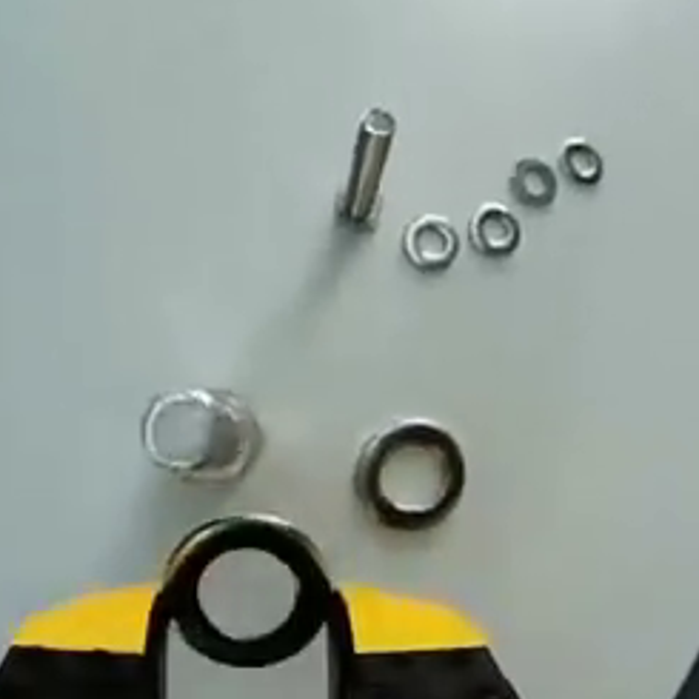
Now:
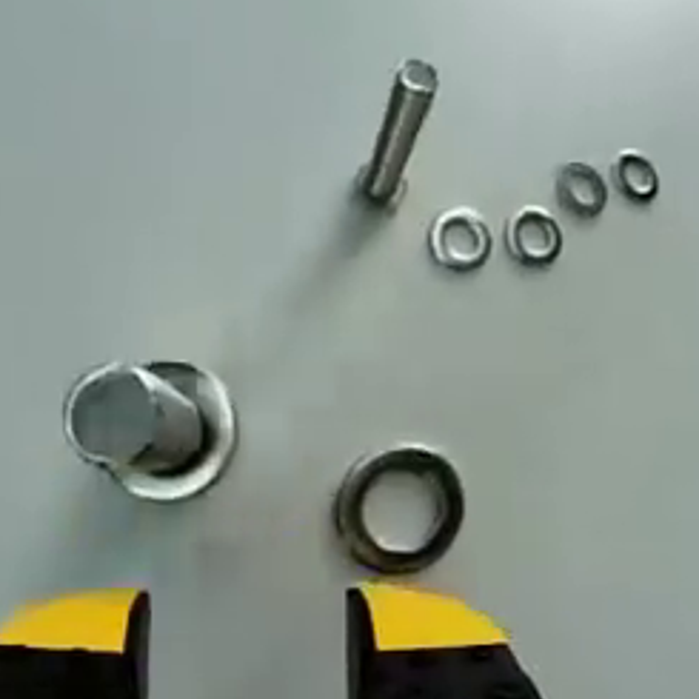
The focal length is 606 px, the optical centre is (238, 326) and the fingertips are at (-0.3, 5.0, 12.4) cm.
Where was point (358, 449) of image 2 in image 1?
[370, 427]
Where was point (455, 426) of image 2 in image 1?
[450, 400]
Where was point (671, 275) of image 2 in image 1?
[622, 247]
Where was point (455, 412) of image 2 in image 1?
[448, 388]
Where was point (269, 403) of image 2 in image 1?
[283, 404]
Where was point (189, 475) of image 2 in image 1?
[230, 463]
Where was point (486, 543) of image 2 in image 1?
[490, 501]
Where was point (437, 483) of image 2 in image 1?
[442, 452]
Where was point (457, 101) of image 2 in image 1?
[413, 124]
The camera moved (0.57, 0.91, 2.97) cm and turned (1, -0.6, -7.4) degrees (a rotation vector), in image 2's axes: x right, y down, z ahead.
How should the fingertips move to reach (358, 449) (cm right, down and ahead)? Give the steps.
Match in image 1: (370, 427)
Lens distortion: small
Without the rotation = (370, 427) rotated by (-1, 0.6, 7.4) degrees = (362, 455)
Shift in y = 455 - 449 = 6 px, too small to triangulate
Depth by eye: about 16.2 cm
Right of the camera = (x - centre x) * depth / focal length = (358 - 238) * 16.2 / 606 = 3.2 cm
Down from the camera = (y - centre y) * depth / focal length = (449 - 326) * 16.2 / 606 = 3.3 cm
From the fingertips = (right, down, depth) - fingertips = (3.2, 3.3, 16.2) - (-0.3, 5.0, 12.4) = (3.5, -1.7, 3.8) cm
Between the fingers? no
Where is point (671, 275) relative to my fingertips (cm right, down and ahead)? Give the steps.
Match in image 1: (622, 247)
Lens distortion: too large to triangulate
Depth by eye: about 16.5 cm
Right of the camera: about 14.6 cm
Down from the camera: about -1.7 cm
From the fingertips = (right, down, depth) - fingertips = (14.6, -1.7, 16.5) - (-0.3, 5.0, 12.4) = (14.9, -6.7, 4.1) cm
Between the fingers? no
